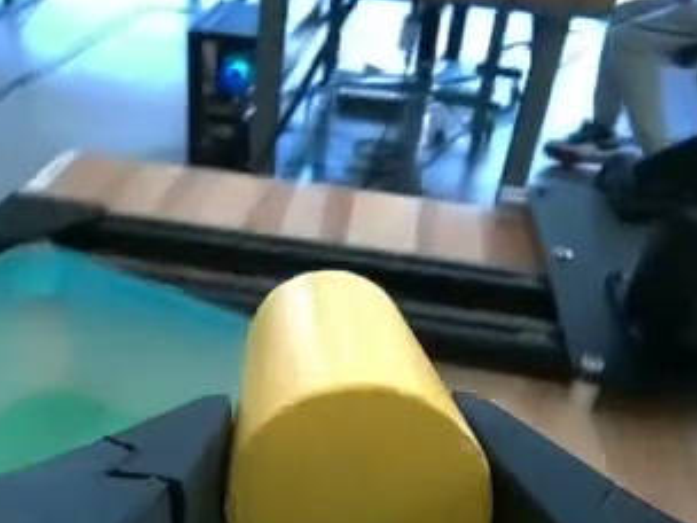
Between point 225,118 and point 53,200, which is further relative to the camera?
point 225,118

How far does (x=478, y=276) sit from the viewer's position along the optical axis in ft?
1.327

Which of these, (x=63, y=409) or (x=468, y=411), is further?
(x=63, y=409)

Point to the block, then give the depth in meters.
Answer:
(356, 448), 0.084 meters

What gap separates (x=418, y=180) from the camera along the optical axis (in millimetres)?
2263

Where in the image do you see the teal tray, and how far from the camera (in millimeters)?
[19, 379], 299 millimeters

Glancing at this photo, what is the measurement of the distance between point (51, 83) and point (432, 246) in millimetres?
2944

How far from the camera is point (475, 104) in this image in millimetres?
2607

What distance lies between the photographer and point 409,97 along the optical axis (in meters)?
2.645

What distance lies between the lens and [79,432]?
0.291 metres

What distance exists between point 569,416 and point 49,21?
13.203 ft

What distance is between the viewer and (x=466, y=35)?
306.3 centimetres

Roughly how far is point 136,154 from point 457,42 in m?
1.299

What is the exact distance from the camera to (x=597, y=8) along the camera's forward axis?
144.4 centimetres

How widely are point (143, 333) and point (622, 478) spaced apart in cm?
20.7

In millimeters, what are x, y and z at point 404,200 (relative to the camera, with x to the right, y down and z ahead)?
(36, -41, 520)

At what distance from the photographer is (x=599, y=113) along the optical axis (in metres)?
2.823

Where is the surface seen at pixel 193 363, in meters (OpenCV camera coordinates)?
(-0.062, 0.041, 0.289)

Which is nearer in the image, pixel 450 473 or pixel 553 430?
pixel 450 473
